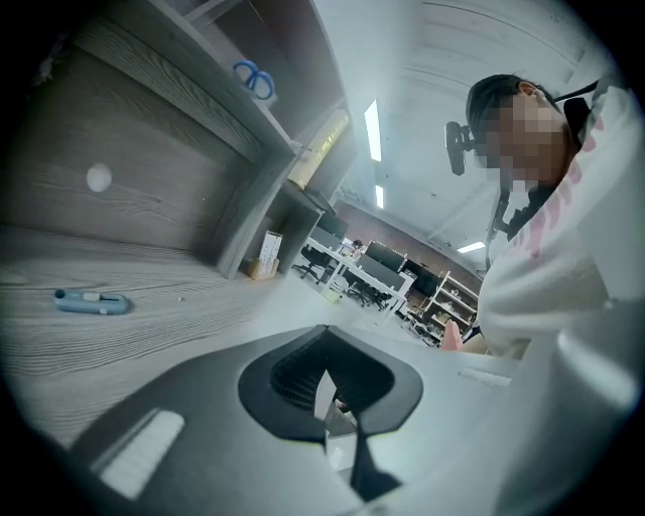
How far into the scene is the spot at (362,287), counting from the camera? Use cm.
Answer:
Approx. 363.4 cm
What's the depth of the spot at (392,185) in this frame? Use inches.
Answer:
Approx. 133.5 in
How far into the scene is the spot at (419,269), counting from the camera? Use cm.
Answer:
Approx. 422.5 cm
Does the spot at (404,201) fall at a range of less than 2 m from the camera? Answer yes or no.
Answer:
No
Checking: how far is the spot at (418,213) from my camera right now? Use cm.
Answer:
Approx. 373.8 cm
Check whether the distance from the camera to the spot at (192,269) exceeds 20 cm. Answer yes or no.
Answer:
Yes
